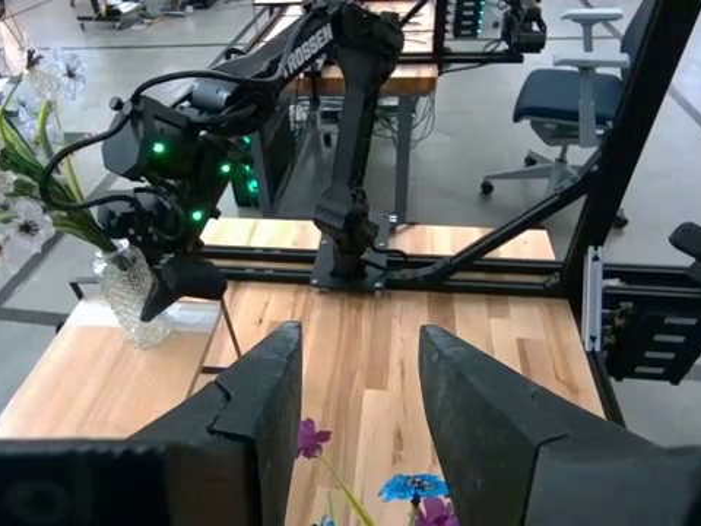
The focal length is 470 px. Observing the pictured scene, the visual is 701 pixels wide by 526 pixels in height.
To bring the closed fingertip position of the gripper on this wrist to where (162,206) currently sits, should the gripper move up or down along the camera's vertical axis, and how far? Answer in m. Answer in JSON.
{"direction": "up", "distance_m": 0.077}

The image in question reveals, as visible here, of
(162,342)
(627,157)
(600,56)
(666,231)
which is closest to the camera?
(162,342)

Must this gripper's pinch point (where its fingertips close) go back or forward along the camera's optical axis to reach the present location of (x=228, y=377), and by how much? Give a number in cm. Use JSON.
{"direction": "back", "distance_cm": 3.2}

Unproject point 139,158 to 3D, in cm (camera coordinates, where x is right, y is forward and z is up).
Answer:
(-19.2, 41.7, 9.5)

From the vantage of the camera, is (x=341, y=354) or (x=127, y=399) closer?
(x=127, y=399)

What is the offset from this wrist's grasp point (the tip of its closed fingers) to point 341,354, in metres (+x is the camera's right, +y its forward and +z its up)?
(-0.020, 0.609, -0.119)

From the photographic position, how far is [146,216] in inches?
18.36

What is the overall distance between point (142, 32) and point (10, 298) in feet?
11.520

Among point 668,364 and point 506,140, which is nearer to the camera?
point 668,364

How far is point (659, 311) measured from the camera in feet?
2.603

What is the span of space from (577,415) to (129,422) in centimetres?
50.2

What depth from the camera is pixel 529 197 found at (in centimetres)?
245.9

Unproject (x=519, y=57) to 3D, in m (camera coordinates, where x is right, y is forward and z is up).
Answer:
(0.573, 1.645, 0.702)

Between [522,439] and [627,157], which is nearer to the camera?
[522,439]

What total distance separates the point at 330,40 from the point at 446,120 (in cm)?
279.0

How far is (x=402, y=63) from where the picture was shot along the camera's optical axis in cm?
169.4

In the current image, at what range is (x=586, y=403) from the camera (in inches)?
25.45

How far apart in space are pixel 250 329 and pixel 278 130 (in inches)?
62.63

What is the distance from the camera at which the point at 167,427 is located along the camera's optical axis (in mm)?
61

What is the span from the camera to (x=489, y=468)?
0.072m

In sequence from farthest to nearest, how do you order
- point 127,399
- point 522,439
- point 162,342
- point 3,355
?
point 3,355, point 162,342, point 127,399, point 522,439

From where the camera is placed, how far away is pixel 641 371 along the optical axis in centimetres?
86.7

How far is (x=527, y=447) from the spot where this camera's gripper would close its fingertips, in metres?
0.052

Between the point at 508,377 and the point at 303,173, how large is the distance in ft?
8.041

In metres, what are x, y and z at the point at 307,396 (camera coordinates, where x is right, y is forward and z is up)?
(-0.062, 0.663, -0.188)

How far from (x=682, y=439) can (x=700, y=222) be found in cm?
126.4

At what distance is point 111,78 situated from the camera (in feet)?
11.651
